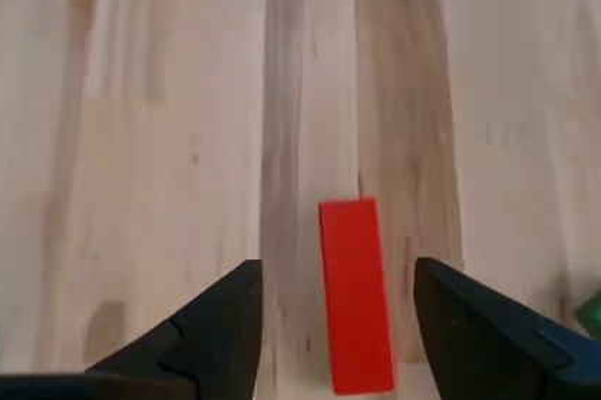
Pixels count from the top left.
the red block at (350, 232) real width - 2cm
